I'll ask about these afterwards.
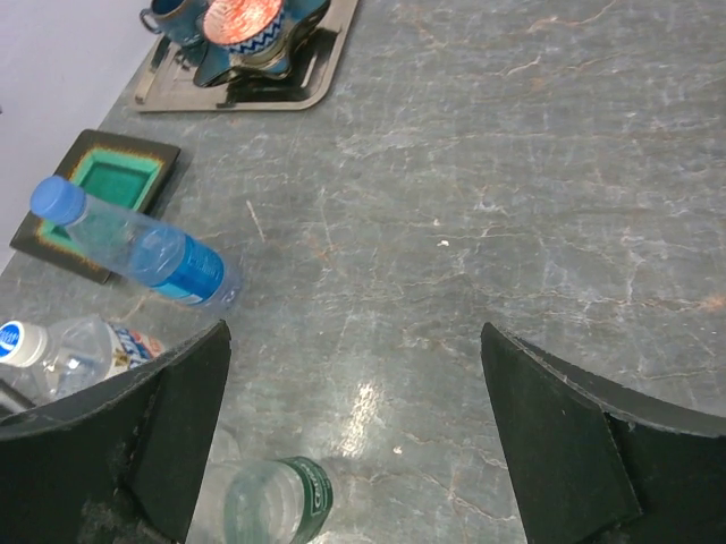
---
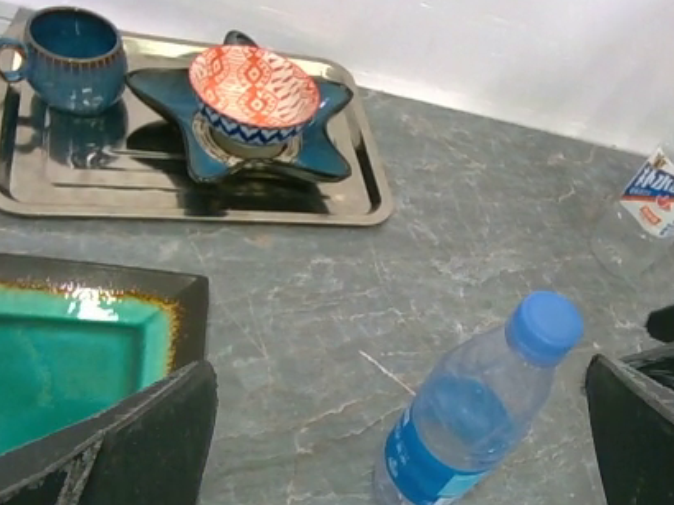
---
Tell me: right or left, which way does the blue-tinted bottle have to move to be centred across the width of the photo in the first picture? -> right
